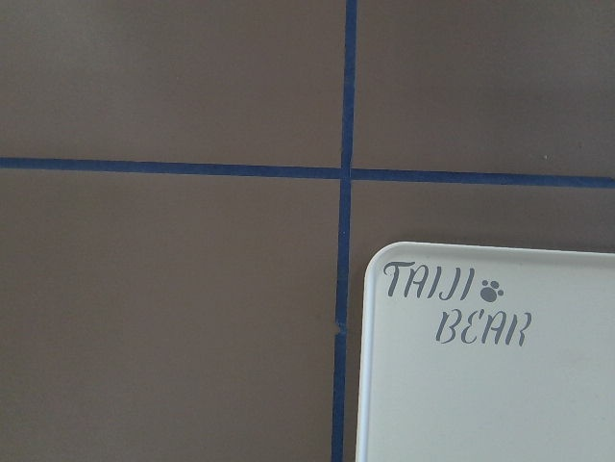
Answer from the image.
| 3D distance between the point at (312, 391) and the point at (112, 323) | 18.6cm. |
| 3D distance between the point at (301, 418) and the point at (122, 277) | 20.0cm. |
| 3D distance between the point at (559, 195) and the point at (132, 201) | 37.9cm. |
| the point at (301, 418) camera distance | 38.9cm. |
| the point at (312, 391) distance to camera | 38.9cm. |
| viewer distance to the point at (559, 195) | 39.2cm. |
